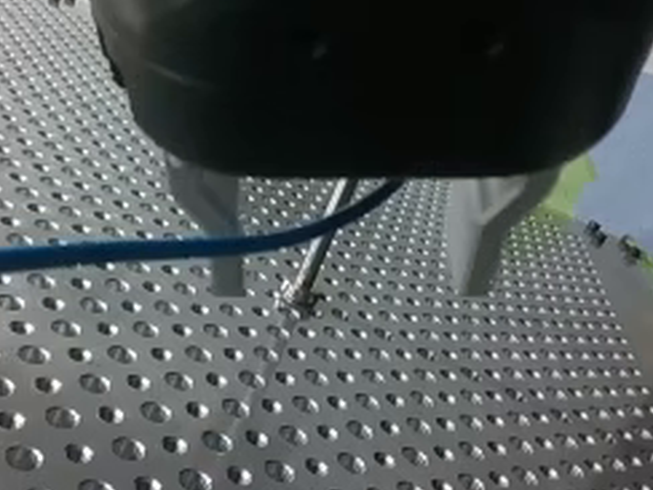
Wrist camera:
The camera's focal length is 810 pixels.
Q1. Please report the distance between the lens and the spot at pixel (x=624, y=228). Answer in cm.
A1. Somewhere near 91.3cm.

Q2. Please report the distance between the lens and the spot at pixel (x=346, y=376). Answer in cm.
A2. Somewhere near 30.3cm.

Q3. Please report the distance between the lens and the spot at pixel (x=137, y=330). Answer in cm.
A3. Somewhere near 27.5cm.

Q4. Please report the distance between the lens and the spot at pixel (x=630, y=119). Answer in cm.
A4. Somewhere near 105.2cm.

